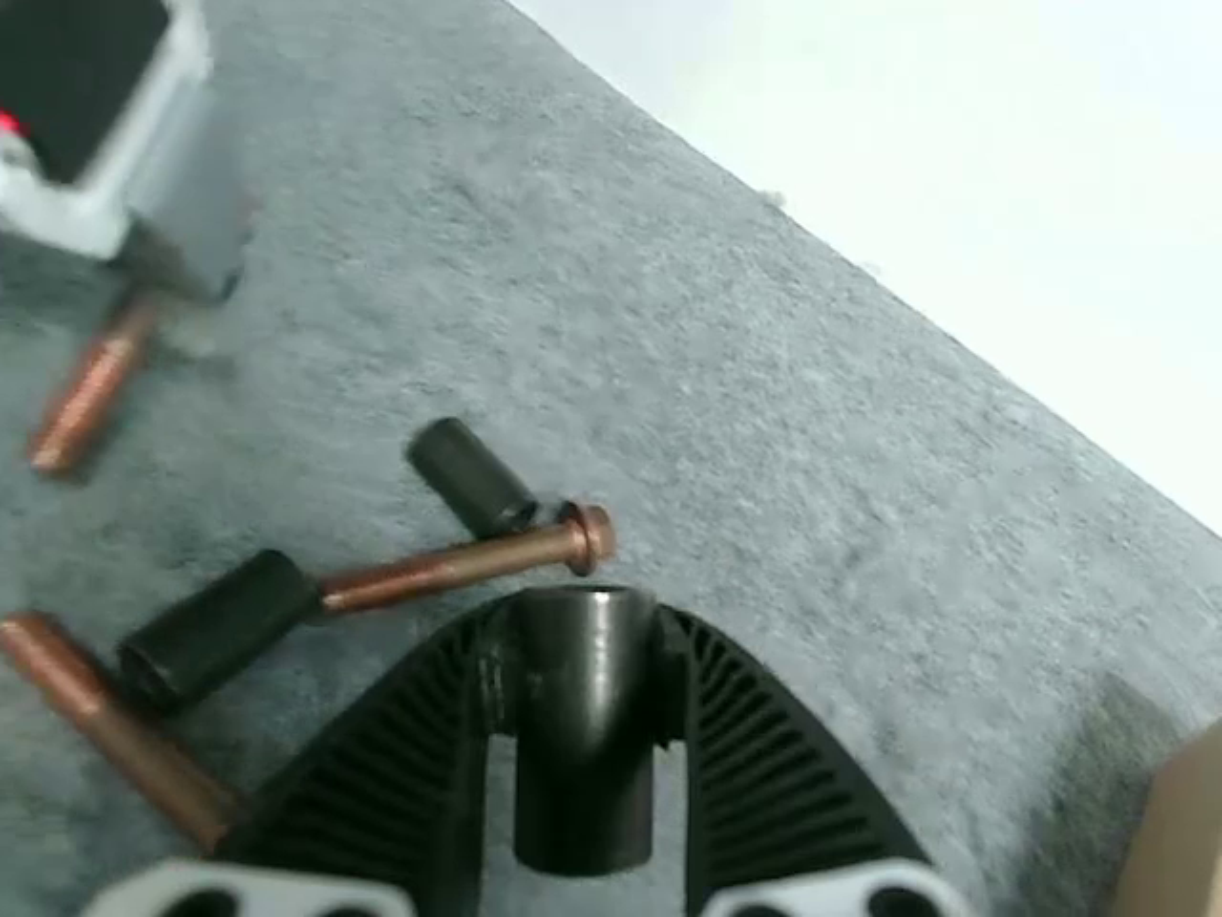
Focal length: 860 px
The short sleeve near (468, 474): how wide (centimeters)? Around 1.8 centimeters
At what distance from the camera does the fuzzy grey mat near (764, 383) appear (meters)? Around 0.330 meters
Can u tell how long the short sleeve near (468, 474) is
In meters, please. Around 0.037 meters
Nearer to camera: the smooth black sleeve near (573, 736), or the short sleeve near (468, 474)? The smooth black sleeve
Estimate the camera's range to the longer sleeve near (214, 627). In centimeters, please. Around 16.7 centimeters
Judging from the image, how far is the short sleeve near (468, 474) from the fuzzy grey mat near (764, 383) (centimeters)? Around 14.8 centimeters
